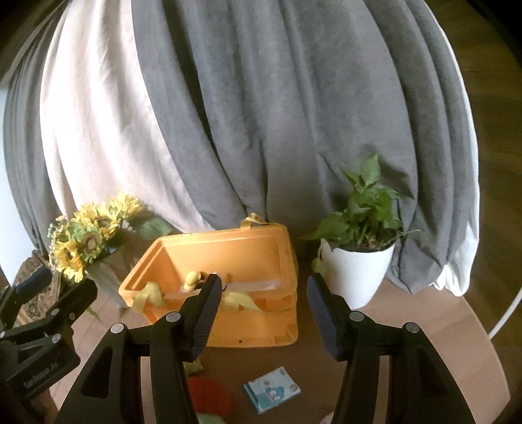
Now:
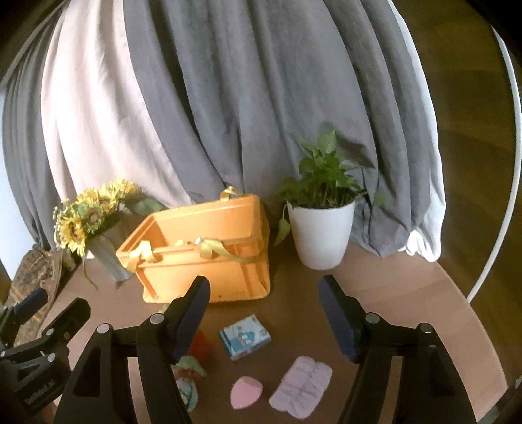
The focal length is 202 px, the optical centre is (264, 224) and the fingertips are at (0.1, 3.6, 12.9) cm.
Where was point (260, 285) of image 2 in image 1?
[287, 331]
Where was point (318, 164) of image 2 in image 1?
[365, 199]
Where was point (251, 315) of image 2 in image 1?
[279, 368]
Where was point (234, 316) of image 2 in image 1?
[259, 368]
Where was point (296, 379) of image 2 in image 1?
out of view
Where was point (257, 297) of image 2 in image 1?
[284, 344]
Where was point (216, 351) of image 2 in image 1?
[241, 408]
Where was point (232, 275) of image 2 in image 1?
[256, 320]
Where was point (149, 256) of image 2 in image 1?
[158, 300]
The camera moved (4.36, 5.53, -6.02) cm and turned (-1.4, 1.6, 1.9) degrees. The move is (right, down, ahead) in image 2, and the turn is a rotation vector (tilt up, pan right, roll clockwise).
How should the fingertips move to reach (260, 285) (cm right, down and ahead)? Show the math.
Match in image 1: (287, 331)
Lens distortion: too large to triangulate
Depth by eye: about 36.4 cm
Right of the camera: about -0.7 cm
Down from the camera: about 11.3 cm
Offset = (right, down, depth) - fingertips = (-0.7, 11.3, 36.4) - (0.1, 3.6, 12.9) = (-0.8, 7.7, 23.5) cm
Between the fingers? no
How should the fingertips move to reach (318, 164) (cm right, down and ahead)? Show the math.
Match in image 1: (365, 199)
Lens distortion: too large to triangulate
Depth by eye: about 32.5 cm
Right of the camera: about 9.3 cm
Down from the camera: about -10.3 cm
Offset = (right, down, depth) - fingertips = (9.3, -10.3, 32.5) - (0.1, 3.6, 12.9) = (9.2, -13.9, 19.6) cm
Between the fingers? no
